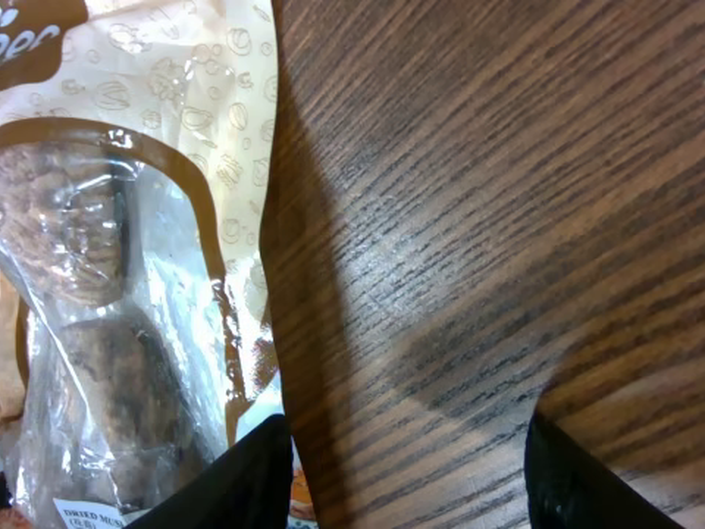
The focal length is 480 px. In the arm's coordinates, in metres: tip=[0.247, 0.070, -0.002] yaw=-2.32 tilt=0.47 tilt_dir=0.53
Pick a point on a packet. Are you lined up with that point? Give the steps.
Packet: at (112, 93)
Spot straight below the gripper: (434, 405)
Error right in the picture ≈ -0.068 m
Error up in the picture ≈ 0.066 m
Picture right, in the arm's axes = (cos(yaw), sin(yaw)) = (cos(-2.32), sin(-2.32)) = (-0.681, -0.732)
Picture up, in the arm's axes = (-sin(yaw), cos(yaw)) = (0.732, -0.681)
Move = error right × picture right + error up × picture up = -0.068 × (-0.681, -0.732) + 0.066 × (0.732, -0.681) = (0.095, 0.005) m
New position = tip + move = (0.247, 0.070) + (0.095, 0.005) = (0.342, 0.075) m
Length of the move = √(0.095² + 0.005²) = 0.095 m
Lined up (within 0.02 m)? 0.095 ≥ 0.02, so no
